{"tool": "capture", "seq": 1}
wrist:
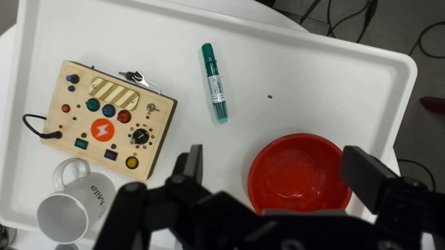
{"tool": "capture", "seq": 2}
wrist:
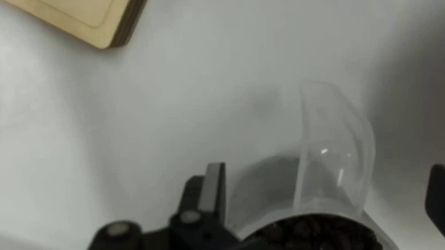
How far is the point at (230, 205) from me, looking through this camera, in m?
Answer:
About 0.241 meters
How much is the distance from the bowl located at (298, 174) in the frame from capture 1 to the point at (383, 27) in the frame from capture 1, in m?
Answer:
About 1.057 meters
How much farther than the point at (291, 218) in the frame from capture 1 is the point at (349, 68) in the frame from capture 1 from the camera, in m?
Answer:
About 0.331 meters
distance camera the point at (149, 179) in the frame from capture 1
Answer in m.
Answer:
About 0.468 meters
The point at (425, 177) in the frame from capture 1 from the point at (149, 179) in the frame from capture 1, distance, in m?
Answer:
About 1.342 meters
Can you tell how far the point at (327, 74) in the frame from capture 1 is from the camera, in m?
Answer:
About 0.429 meters
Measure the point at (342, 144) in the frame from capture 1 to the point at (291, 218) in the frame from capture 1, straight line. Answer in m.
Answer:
About 0.390 meters
